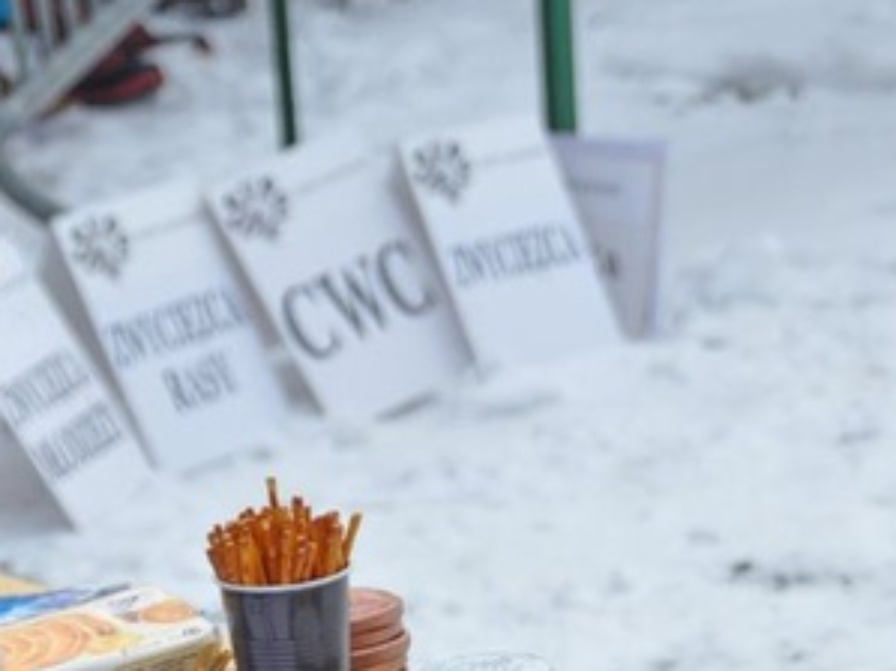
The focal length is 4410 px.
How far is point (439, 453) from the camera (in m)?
4.42
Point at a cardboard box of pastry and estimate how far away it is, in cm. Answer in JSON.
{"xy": [106, 663], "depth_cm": 218.6}
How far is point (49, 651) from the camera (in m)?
2.20
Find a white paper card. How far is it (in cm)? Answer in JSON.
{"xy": [175, 325], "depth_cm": 456.5}
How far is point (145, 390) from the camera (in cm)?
449.2
